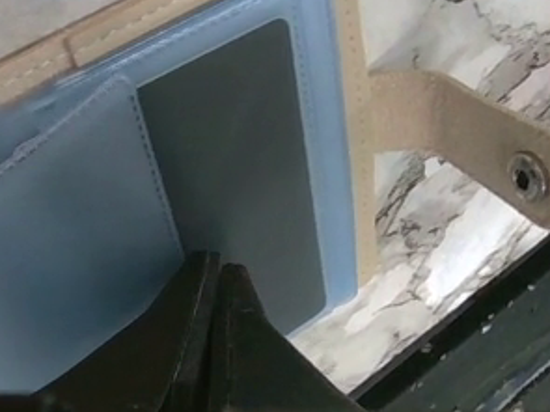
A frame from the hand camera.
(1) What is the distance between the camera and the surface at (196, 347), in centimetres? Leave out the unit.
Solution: 9.9
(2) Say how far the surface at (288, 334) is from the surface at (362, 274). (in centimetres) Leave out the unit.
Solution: 2.6
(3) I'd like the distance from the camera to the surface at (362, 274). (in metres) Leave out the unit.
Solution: 0.196
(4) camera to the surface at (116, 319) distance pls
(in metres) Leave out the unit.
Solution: 0.144
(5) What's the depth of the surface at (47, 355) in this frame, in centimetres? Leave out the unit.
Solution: 13.7
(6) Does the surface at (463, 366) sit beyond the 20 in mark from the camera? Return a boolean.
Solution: false
